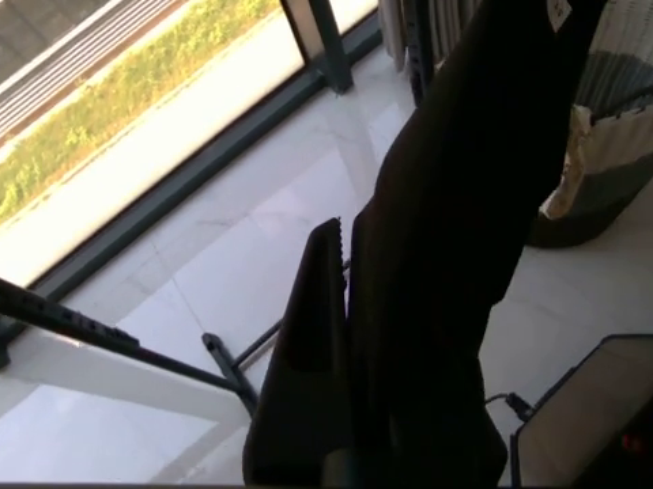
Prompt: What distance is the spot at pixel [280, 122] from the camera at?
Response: Approx. 119.6cm.

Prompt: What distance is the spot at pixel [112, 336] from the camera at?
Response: Approx. 59.7cm.

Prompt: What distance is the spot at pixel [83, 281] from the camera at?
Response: Approx. 114.9cm.

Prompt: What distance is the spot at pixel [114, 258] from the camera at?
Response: Approx. 115.3cm.

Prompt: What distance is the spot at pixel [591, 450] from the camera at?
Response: Approx. 67.7cm.

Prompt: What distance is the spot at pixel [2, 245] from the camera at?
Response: Approx. 263.3cm.

